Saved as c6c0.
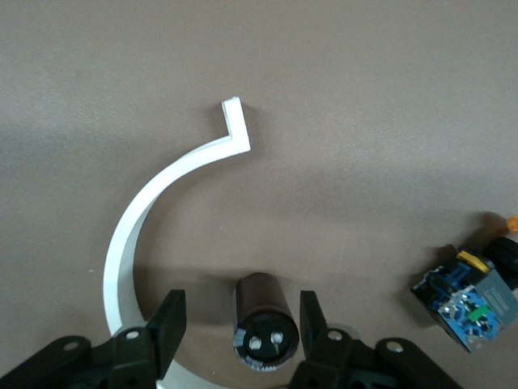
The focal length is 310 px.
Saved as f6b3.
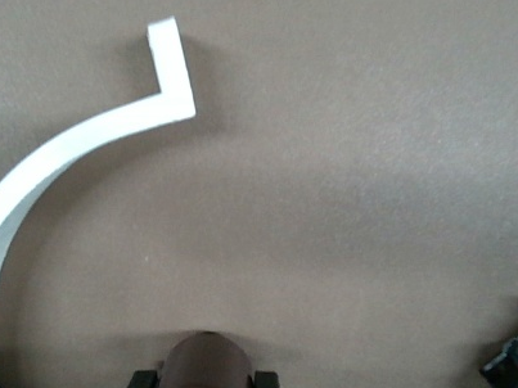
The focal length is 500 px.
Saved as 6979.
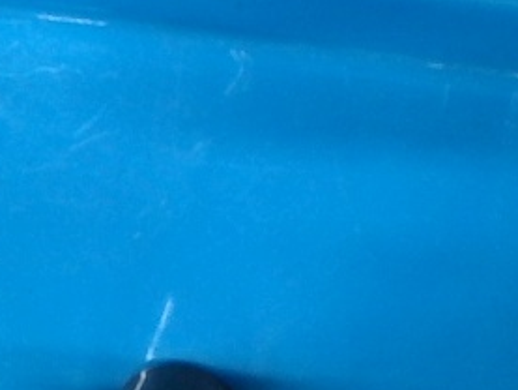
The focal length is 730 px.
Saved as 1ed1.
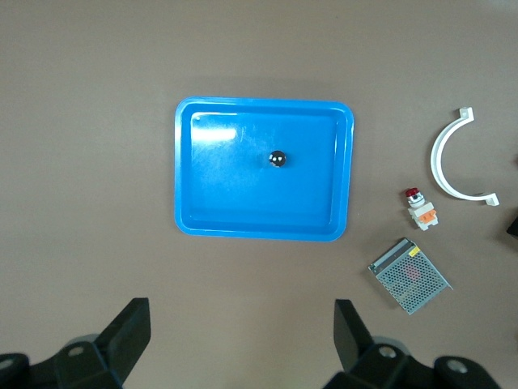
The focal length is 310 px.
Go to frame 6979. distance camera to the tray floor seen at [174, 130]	5.8 inches
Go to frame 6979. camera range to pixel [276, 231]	6.0 inches
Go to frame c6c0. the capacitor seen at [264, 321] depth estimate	5.3 inches
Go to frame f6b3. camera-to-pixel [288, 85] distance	6.3 inches
